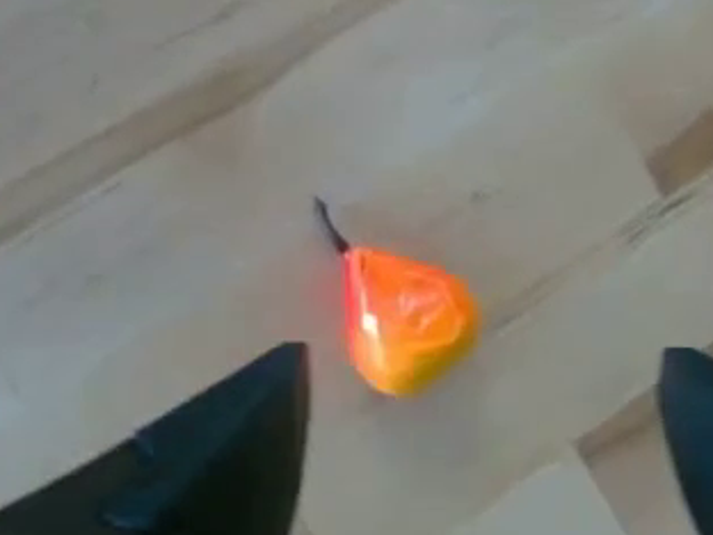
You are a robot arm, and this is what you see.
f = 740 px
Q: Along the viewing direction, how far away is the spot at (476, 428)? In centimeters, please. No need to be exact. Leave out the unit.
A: 20
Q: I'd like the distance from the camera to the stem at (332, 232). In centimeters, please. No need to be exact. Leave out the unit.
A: 19
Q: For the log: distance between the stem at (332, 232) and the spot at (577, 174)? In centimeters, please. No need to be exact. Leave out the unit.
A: 7
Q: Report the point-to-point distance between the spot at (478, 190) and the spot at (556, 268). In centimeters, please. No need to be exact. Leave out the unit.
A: 3
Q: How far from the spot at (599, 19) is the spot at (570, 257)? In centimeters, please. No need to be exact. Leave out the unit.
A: 6
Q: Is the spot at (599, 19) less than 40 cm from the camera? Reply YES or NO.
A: YES.
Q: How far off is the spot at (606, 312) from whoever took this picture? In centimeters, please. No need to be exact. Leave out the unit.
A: 20
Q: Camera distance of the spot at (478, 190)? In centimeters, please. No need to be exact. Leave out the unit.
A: 19
